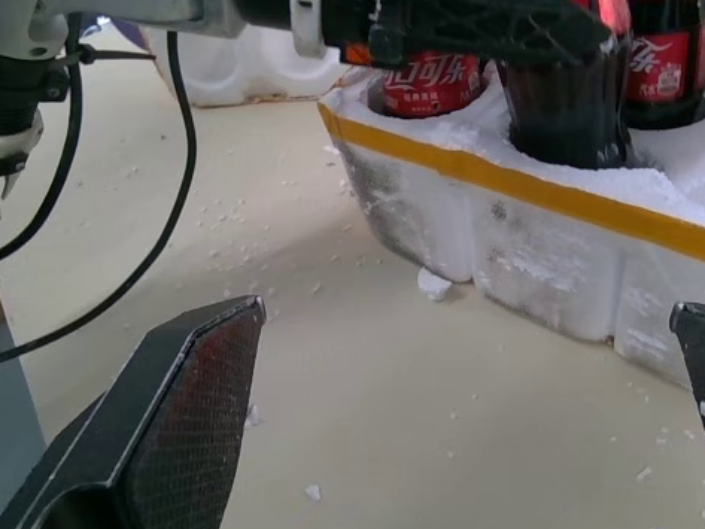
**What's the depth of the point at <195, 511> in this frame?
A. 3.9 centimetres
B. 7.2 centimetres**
B

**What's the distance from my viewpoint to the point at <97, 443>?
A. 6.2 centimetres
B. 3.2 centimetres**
A

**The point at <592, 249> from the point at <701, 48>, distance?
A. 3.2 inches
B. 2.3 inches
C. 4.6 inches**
C

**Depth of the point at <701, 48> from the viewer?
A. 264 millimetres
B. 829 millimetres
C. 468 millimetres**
A

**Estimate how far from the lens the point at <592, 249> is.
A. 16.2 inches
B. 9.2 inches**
B

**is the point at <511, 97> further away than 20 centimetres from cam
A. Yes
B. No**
A

